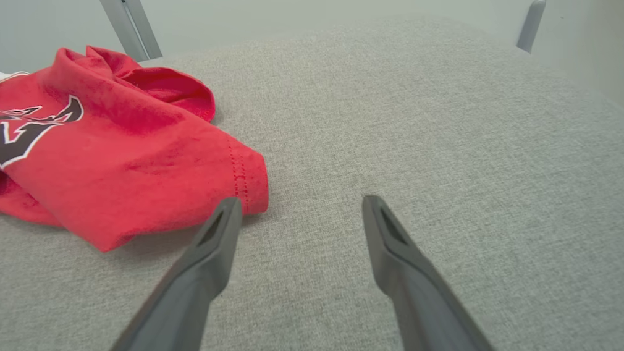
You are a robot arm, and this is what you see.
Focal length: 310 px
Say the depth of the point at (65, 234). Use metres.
0.173 metres
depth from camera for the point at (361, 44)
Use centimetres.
34.8 centimetres
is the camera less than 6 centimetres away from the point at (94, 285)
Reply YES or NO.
NO
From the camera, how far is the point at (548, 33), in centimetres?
93.9 centimetres
